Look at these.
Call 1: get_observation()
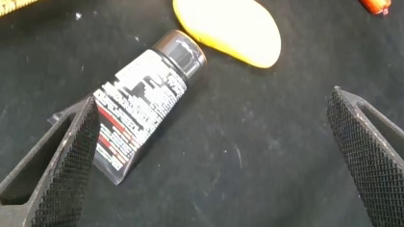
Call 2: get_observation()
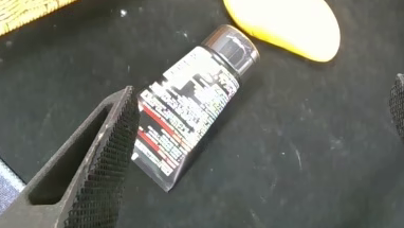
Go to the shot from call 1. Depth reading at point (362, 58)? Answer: 40.8cm
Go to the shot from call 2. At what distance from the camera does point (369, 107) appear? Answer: 32.9cm
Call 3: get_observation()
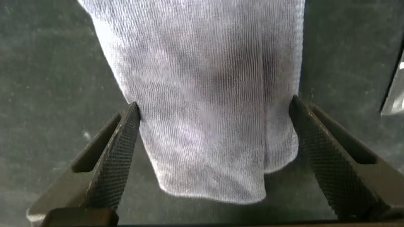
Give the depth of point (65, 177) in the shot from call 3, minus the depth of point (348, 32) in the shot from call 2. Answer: -28.2cm
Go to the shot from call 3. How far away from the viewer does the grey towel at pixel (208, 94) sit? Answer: 11.2cm
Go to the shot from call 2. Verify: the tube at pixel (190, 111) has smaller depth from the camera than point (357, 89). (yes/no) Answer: yes
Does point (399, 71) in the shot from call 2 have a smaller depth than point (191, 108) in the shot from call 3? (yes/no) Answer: no
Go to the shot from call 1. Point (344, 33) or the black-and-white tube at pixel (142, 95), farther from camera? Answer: point (344, 33)
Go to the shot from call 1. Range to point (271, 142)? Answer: 31.8cm
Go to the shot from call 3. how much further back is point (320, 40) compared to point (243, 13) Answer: 2.2cm
